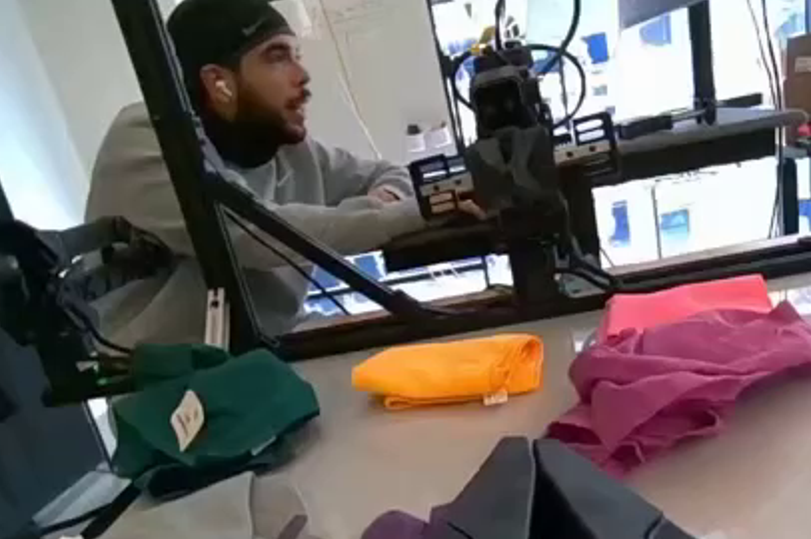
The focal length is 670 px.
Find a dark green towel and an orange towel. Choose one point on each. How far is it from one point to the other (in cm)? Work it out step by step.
Dark green towel: at (256, 398), depth ≈ 54.2 cm
Orange towel: at (474, 370), depth ≈ 57.5 cm
Offset in the image plane ≈ 17.9 cm
Depth offset = 57.5 - 54.2 = 3.3 cm
Distance = √(offset in the image plane² + depth offset²) = √(17.9² + 3.3²) = 18.2 cm
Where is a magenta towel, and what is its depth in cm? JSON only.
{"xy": [660, 380], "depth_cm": 43.9}
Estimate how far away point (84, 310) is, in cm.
76.2
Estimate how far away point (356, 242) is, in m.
1.066
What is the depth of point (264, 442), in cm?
51.3
